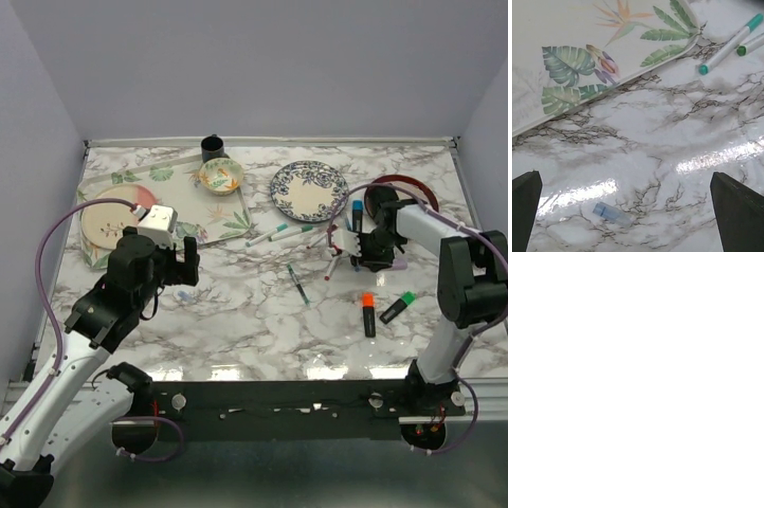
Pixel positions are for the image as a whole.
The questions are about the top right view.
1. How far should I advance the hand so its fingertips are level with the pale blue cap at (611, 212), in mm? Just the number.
72
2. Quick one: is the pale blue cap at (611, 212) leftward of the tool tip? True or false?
True.
